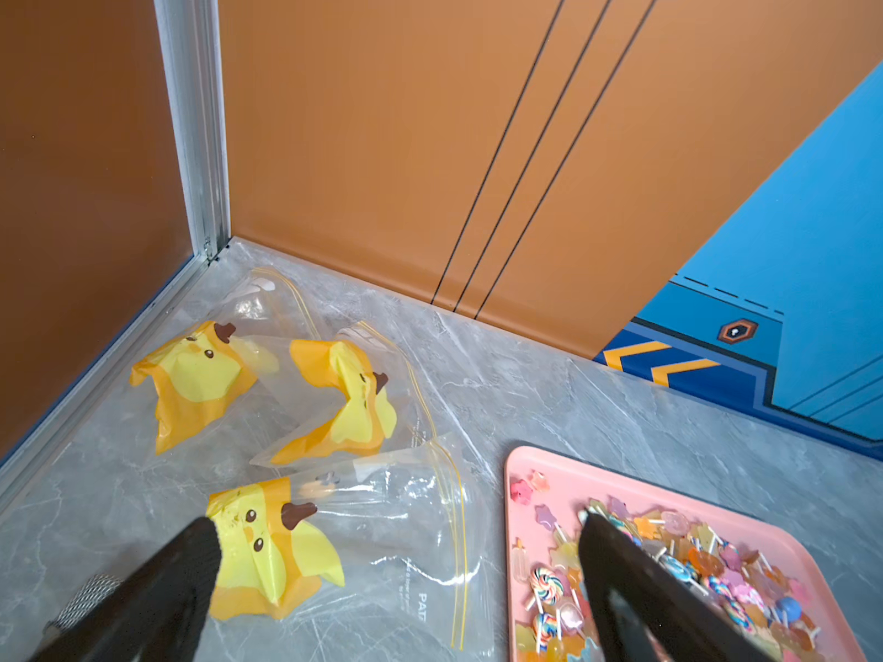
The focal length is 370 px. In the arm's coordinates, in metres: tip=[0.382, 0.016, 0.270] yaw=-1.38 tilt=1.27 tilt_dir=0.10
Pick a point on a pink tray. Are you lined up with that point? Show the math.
Pink tray: at (579, 481)
Going straight down, the gripper lands at: (303, 654)
Gap right in the picture ≈ 0.279 m
Gap up in the picture ≈ 0.147 m
Picture right, in the arm's axes = (cos(yaw), sin(yaw)) = (cos(-1.38), sin(-1.38)) = (0.190, -0.982)
Picture up, in the arm's axes = (-sin(yaw), cos(yaw)) = (0.982, 0.190)
Move = gap right · picture right + gap up · picture up = 0.279 · (0.190, -0.982) + 0.147 · (0.982, 0.190) = (0.197, -0.246) m
New position = tip + move = (0.382, 0.016) + (0.197, -0.246) = (0.579, -0.230) m
Length of the move = √(0.197² + (-0.246)²) = 0.315 m
Lined up (within 0.02 m)? 0.315 ≥ 0.02, so no
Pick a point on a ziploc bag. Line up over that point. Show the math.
Ziploc bag: at (200, 373)
Going straight down, the gripper lands at: (303, 654)
Gap right in the picture ≈ -0.112 m
Gap up in the picture ≈ 0.144 m
Picture right, in the arm's axes = (cos(yaw), sin(yaw)) = (cos(-1.38), sin(-1.38)) = (0.190, -0.982)
Picture up, in the arm's axes = (-sin(yaw), cos(yaw)) = (0.982, 0.190)
Move = gap right · picture right + gap up · picture up = -0.112 · (0.190, -0.982) + 0.144 · (0.982, 0.190) = (0.120, 0.137) m
New position = tip + move = (0.382, 0.016) + (0.120, 0.137) = (0.502, 0.153) m
Length of the move = √(0.120² + 0.137²) = 0.182 m
Lined up before the move (within 0.02 m)? 0.182 ≥ 0.02, so no
